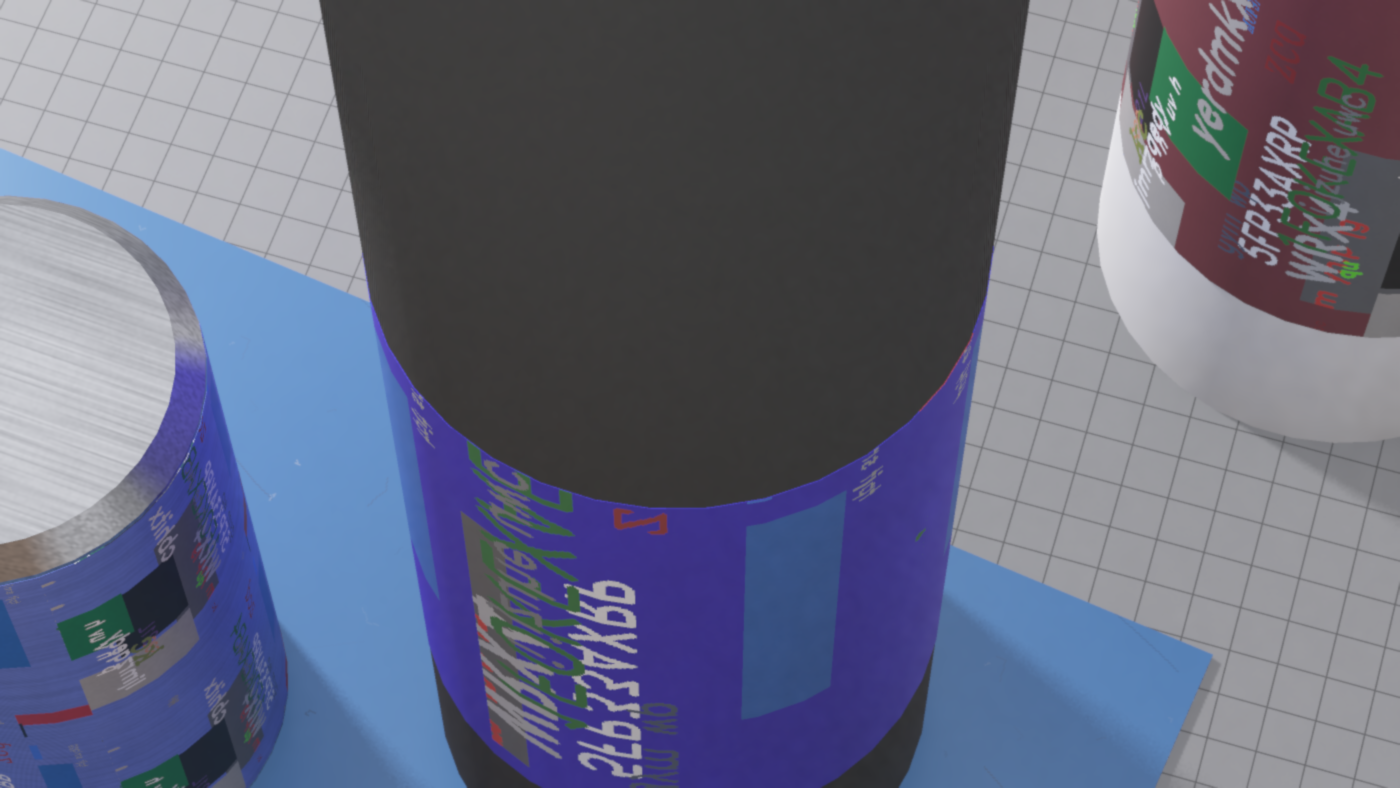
How far is point (x=111, y=400) from where the picture was taken?
A. 236.1cm
B. 22.8cm
C. 108.2cm
D. 49.6cm
=> D
How far is point (x=1141, y=656) from where the picture was taken?
A. 8.5cm
B. 61.0cm
C. 16.4cm
D. 31.6cm
=> B
How far is point (x=577, y=715) from where the picture was taken?
A. 52.0cm
B. 78.9cm
=> A
